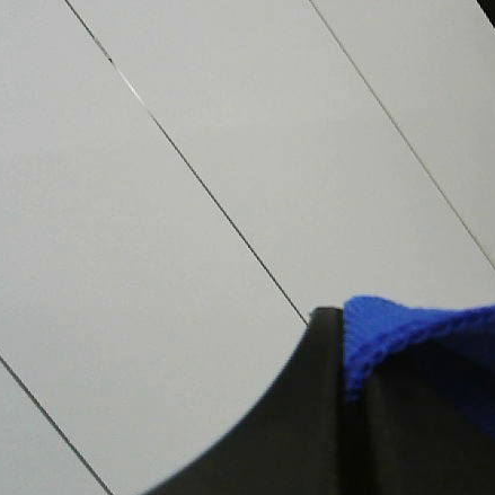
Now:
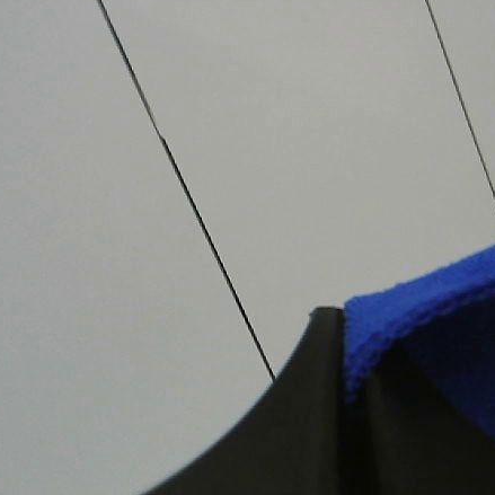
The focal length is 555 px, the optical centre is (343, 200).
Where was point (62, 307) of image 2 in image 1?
out of view
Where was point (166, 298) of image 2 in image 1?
out of view
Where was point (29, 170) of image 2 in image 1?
out of view
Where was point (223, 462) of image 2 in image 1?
on the gripper
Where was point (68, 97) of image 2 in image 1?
out of view
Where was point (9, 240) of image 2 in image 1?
out of view
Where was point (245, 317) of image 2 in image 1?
out of view
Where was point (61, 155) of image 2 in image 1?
out of view
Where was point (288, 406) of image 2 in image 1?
on the gripper
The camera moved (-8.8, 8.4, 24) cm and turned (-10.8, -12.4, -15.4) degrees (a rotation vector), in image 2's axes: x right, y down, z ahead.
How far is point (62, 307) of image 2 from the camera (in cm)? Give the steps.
Same point in image 1: out of view, so can't triangulate
Depth by eye ≈ 48.7 cm
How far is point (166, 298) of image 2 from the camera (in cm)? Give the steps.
Same point in image 1: out of view, so can't triangulate
Depth by eye ≈ 52.2 cm
